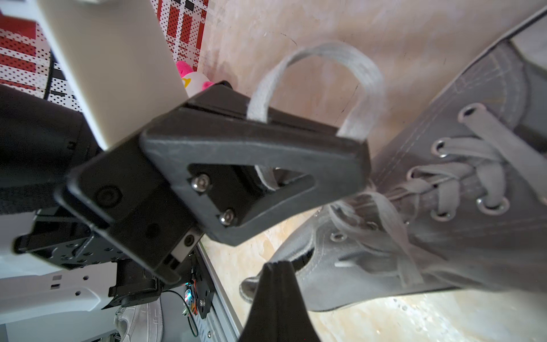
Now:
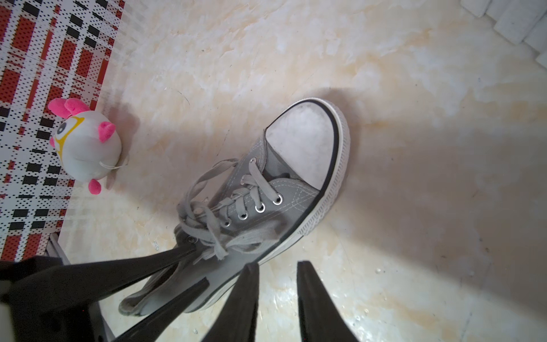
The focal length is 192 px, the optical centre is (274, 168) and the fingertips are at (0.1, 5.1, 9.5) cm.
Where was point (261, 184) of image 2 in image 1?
[516, 157]
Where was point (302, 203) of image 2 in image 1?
out of view
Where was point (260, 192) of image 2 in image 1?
[510, 175]
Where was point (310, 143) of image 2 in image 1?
out of view
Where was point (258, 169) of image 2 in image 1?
[504, 126]
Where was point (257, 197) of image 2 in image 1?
[501, 183]
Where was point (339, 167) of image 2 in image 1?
out of view
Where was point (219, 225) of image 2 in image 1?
[405, 227]
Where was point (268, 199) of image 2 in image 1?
[530, 190]
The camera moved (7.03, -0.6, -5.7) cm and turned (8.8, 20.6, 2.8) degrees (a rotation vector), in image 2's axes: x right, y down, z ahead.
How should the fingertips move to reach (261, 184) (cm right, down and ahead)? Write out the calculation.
In image 1: (516, 157)
Lens distortion: small
Without the rotation = (516, 157) rotated by (-8.8, -20.6, -2.8) degrees = (389, 179)
Parallax in x = 389 − 261 = 128 px
Pixels from centre = 389 − 274 = 115 px
Depth = (focal length × move right − pixels from centre × move ahead) ÷ parallax = (192 × 7.03 − 115 × (-5.7)) ÷ 128 = (1349.76 − (-655.5)) ÷ 128 = 2005.26 ÷ 128 = 15.7 cm
Right of the camera = (x − centre x) × depth ÷ focal length = (261 − 274) × 15.7 ÷ 192 = -1.1 cm
Down from the camera = (y − centre y) × depth ÷ focal length = (184 − 168) × 15.7 ÷ 192 = 1.3 cm
Offset = (right, down, depth) − fingertips = (-1.1, 1.3, 15.7) − (0.1, 5.1, 9.5) = (-1.2, -3.8, 6.2) cm
Is that point where the fingertips would close? no
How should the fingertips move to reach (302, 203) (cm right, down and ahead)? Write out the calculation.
In image 1: out of view, so can't triangulate
Depth by eye ≈ 15.2 cm
Right of the camera ≈ 2.2 cm
Down from the camera ≈ 2.6 cm
Offset = (right, down, depth) − fingertips = (2.2, 2.6, 15.2) − (0.1, 5.1, 9.5) = (2.1, -2.5, 5.7) cm
Is that point where the fingertips would close? no
